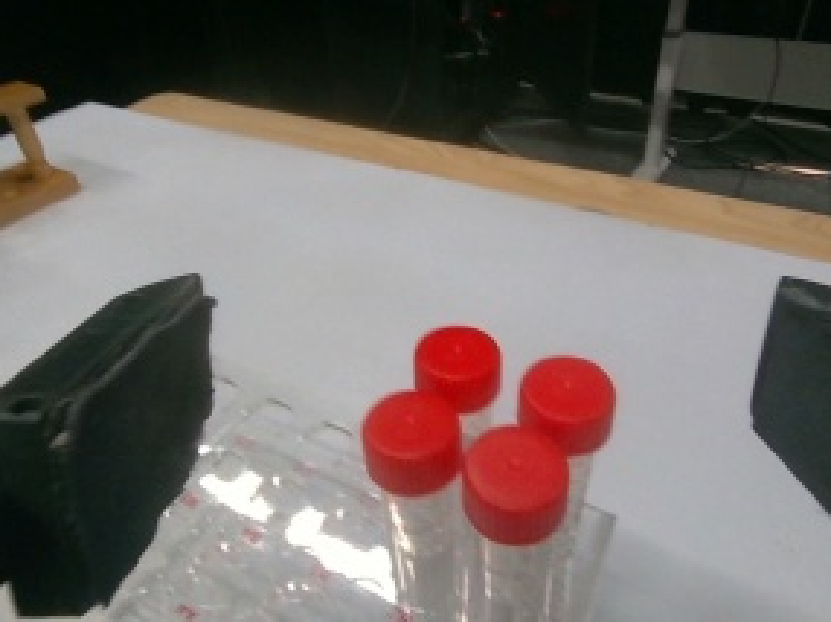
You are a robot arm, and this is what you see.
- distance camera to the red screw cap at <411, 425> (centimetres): 12.9
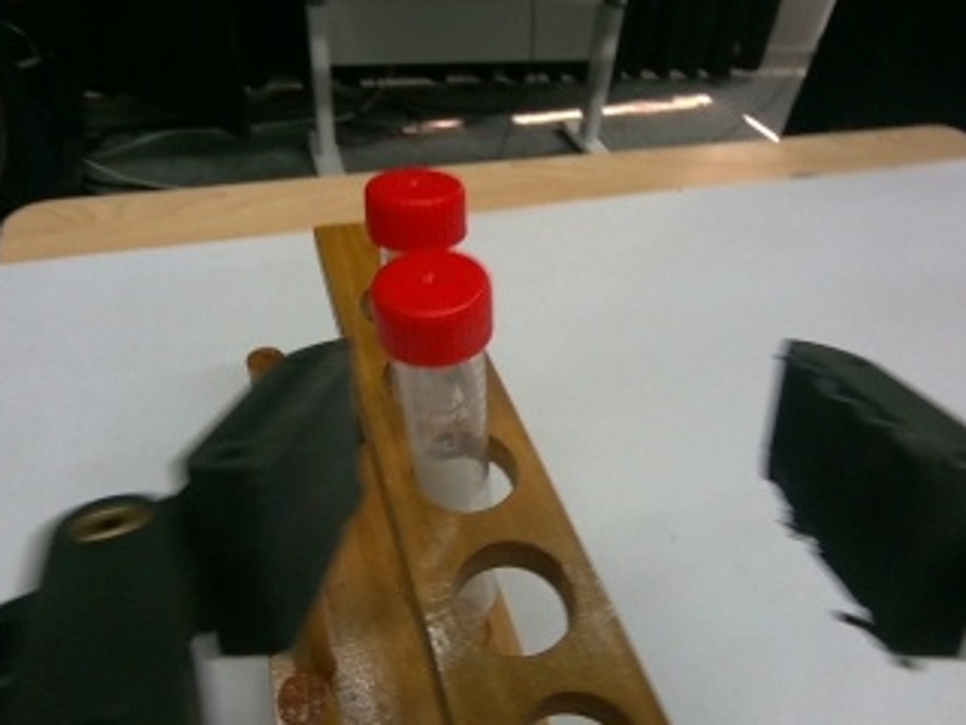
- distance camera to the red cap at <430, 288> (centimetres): 11.0
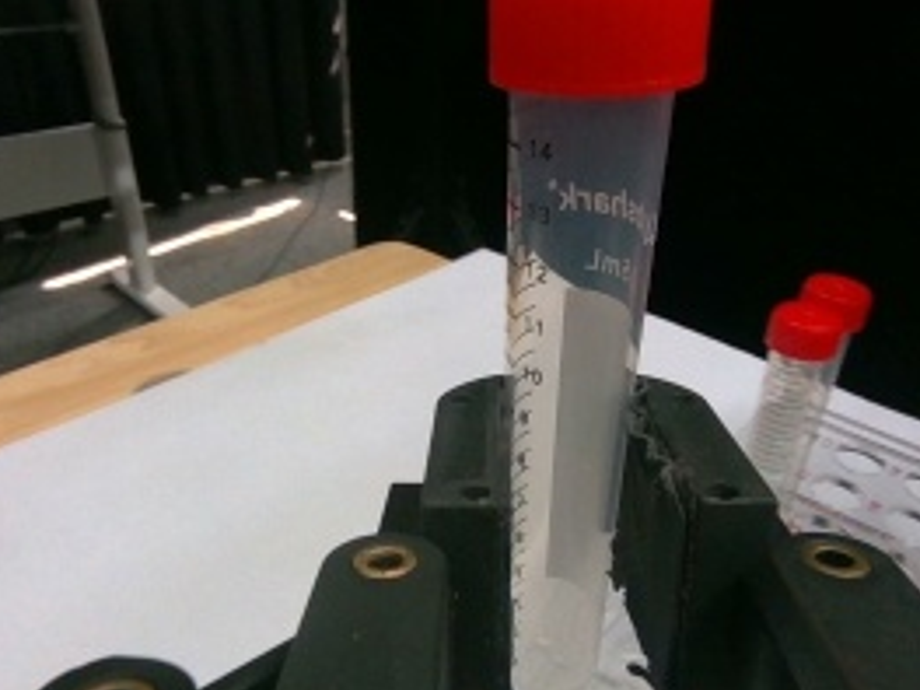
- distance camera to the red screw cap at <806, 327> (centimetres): 22.3
